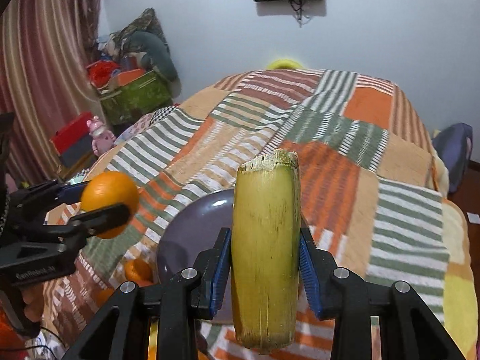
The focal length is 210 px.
**In standard image coordinates, is the x value of the big orange at [112, 187] less than half the image width?**
Yes.

**From the camera's view, is it untrue that the big orange at [112, 187] is not to the left of the corn cob?**
Yes.

